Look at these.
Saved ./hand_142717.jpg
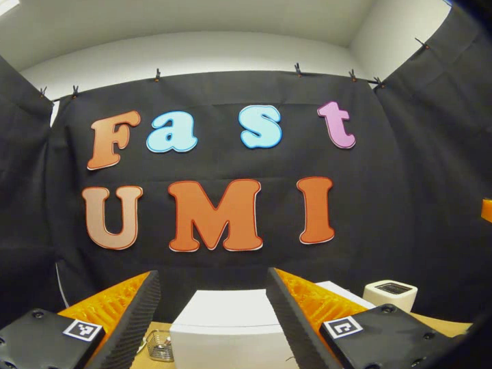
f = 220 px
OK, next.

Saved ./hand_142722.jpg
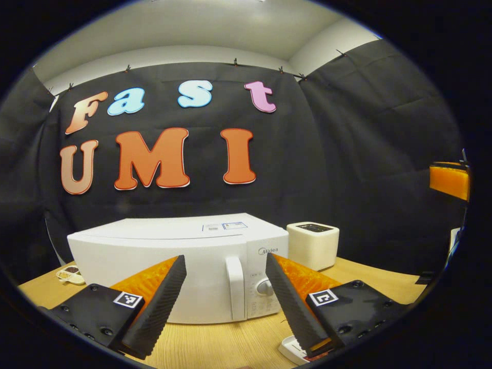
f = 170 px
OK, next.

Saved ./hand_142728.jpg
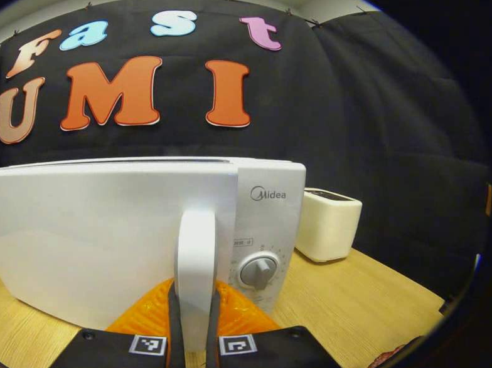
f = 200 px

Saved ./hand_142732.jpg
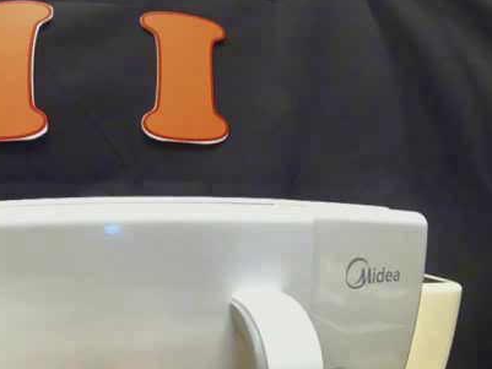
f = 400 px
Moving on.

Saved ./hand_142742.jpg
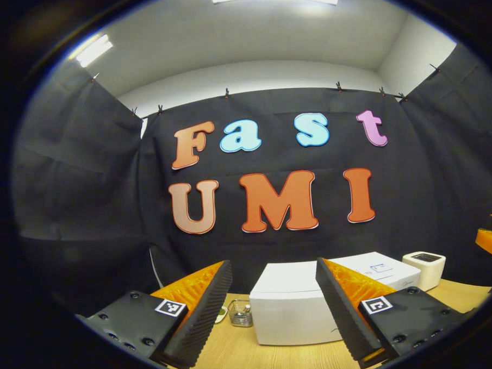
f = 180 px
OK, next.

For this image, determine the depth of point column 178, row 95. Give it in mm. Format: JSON {"answer_mm": 1776}
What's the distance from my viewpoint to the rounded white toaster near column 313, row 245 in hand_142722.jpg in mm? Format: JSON {"answer_mm": 456}
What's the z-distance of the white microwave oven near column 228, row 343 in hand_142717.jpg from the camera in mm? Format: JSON {"answer_mm": 325}
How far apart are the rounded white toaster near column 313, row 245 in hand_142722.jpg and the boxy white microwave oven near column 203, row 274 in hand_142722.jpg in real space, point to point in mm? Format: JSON {"answer_mm": 373}
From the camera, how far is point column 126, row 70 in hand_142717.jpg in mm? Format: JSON {"answer_mm": 1556}
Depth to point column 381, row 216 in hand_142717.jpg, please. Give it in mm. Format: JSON {"answer_mm": 800}
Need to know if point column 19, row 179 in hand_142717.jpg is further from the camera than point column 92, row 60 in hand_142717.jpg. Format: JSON {"answer": false}
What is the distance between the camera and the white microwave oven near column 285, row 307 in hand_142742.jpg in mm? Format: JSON {"answer_mm": 292}
